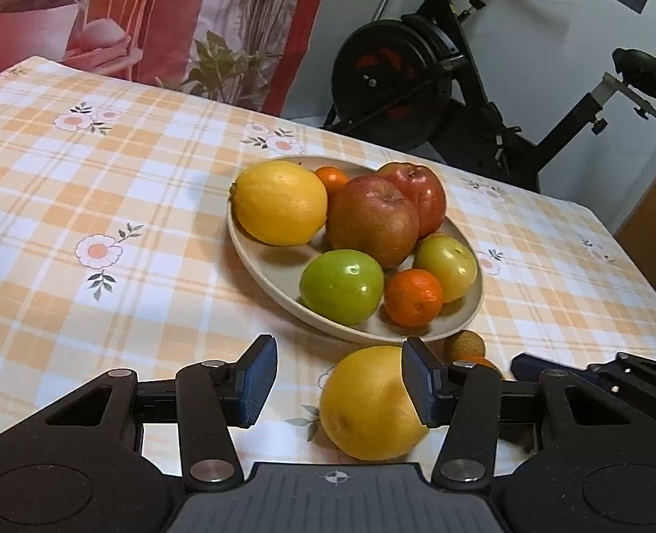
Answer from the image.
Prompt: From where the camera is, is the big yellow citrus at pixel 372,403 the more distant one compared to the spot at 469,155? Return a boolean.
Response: False

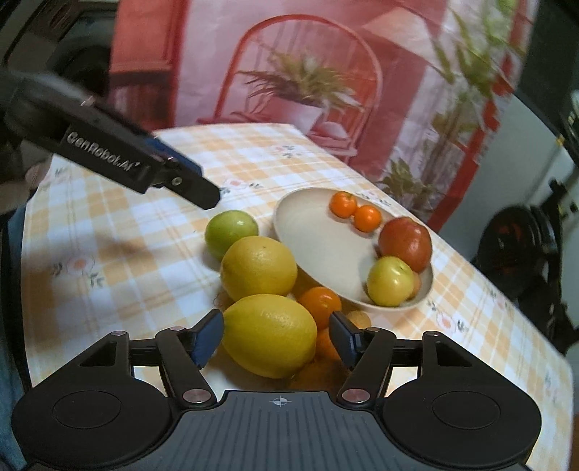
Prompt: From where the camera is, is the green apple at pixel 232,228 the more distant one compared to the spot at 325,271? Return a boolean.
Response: False

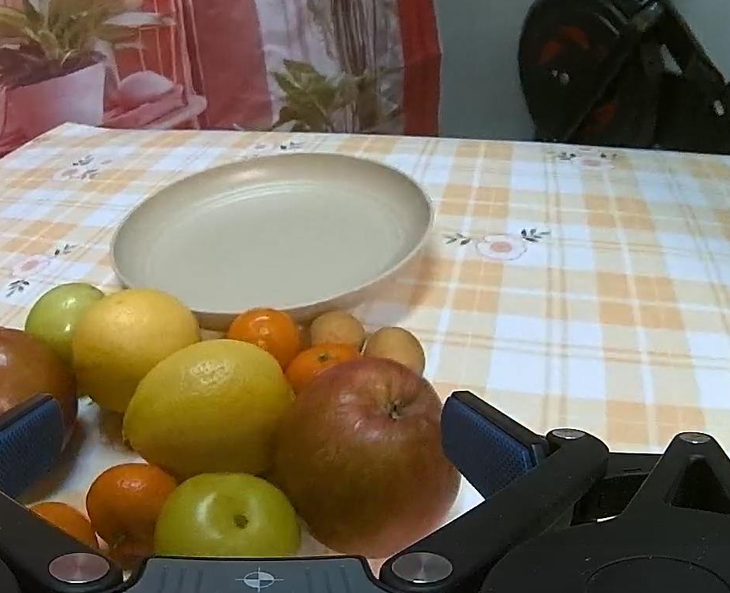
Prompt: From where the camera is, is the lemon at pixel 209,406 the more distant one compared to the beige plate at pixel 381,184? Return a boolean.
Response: False

